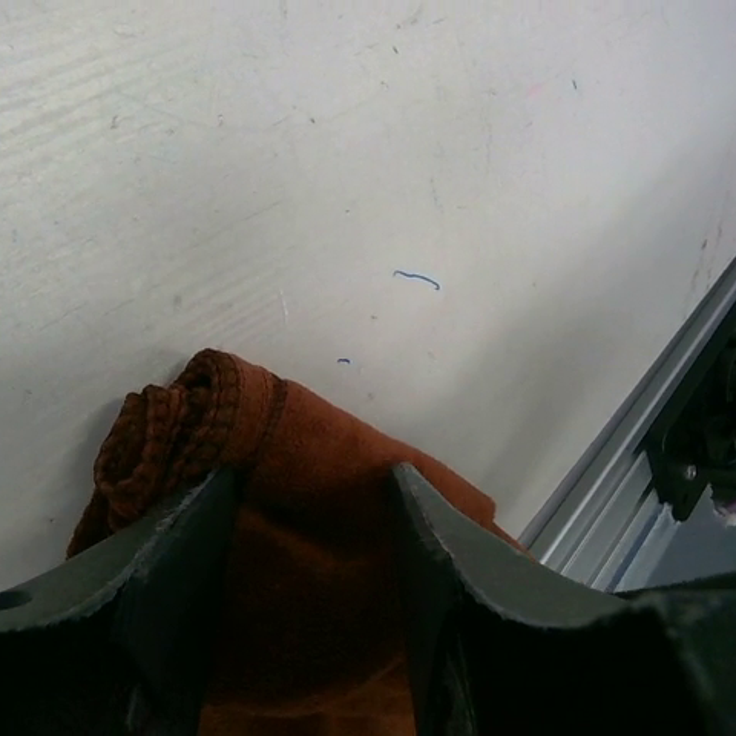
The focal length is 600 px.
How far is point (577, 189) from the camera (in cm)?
28.0
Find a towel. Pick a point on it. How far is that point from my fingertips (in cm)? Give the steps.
Where the fingertips would meet: at (309, 471), depth ≈ 14.8 cm
Towel: at (310, 647), depth ≈ 14.3 cm
Forward = object depth − fingertip depth = 14.3 − 14.8 = -0.5 cm
Right of the fingertips ≈ 0.0 cm
Down from the fingertips ≈ 4.2 cm
Total distance = √(forward² + right² + down²) = √((-0.5)² + 0.0² + 4.2²) = 4.2 cm
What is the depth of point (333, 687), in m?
0.147
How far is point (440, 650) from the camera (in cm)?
8.1
